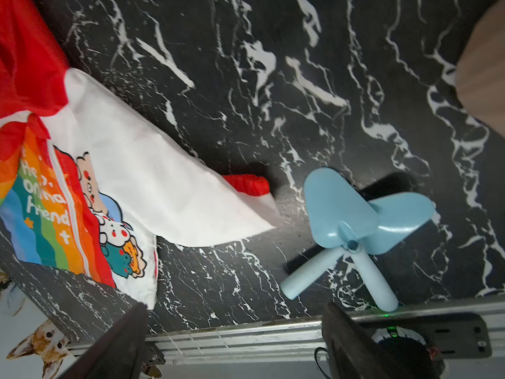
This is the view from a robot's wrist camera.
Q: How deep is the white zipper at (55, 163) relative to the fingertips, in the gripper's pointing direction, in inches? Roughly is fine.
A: 11
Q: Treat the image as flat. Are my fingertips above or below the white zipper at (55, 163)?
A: below
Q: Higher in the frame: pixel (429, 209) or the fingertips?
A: pixel (429, 209)
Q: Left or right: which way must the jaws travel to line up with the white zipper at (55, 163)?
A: left
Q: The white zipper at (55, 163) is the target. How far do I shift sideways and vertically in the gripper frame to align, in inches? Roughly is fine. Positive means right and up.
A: -12, -1
